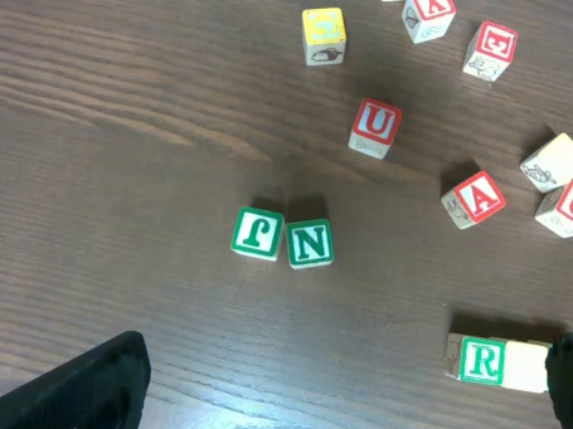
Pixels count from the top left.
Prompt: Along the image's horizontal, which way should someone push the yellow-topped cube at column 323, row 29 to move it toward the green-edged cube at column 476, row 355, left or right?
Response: right

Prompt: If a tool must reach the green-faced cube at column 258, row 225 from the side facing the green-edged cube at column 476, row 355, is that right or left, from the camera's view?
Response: right

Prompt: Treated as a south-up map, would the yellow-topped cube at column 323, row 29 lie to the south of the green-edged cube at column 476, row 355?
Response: yes

